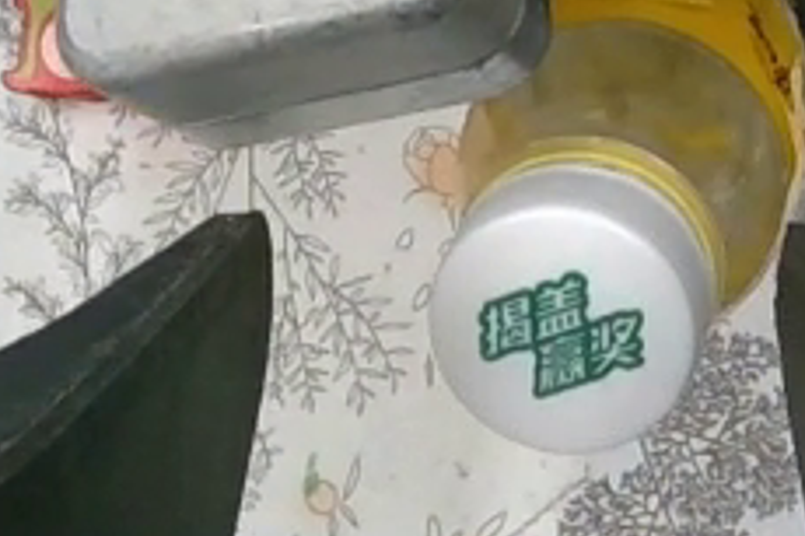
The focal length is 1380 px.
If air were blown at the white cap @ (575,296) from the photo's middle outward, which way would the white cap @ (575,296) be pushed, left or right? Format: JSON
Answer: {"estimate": "right"}
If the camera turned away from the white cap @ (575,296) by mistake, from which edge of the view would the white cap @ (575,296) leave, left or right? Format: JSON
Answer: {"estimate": "right"}
